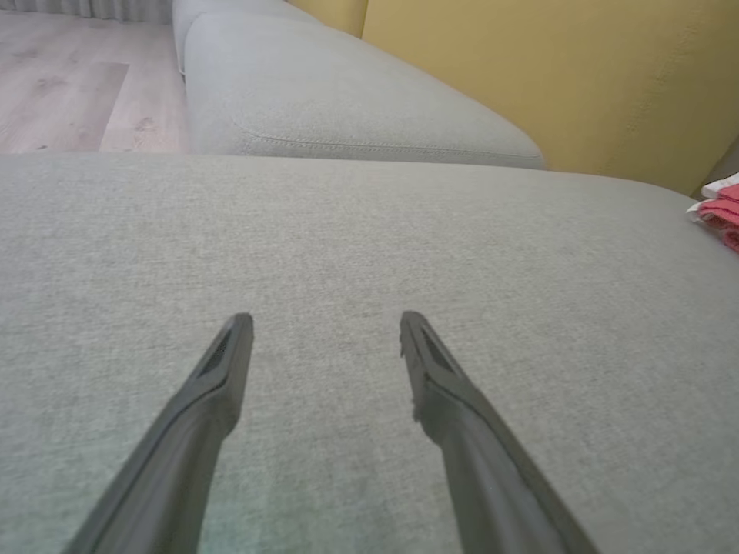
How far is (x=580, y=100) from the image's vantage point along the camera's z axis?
674 millimetres

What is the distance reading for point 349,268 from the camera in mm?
192

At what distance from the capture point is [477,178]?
0.360m

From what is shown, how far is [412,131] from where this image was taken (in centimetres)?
55.4

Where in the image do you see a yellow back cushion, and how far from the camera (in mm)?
(563, 70), 699 mm

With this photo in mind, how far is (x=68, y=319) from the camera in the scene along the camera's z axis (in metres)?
0.129

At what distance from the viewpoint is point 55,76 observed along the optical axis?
1412 millimetres

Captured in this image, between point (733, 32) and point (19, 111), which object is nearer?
point (733, 32)

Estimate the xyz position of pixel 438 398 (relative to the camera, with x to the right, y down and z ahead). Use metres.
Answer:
(0.014, 0.025, 0.079)

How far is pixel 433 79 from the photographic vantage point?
0.871 metres

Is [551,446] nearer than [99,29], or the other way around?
[551,446]

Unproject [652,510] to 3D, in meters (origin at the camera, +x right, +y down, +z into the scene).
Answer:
(0.099, 0.082, 0.134)

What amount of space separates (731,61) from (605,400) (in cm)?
70.3

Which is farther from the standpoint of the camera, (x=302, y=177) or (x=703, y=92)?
(x=703, y=92)

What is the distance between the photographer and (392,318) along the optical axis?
0.560 feet

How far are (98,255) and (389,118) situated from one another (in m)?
0.473

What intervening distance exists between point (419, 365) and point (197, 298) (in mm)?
107

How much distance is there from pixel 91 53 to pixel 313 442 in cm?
245.8
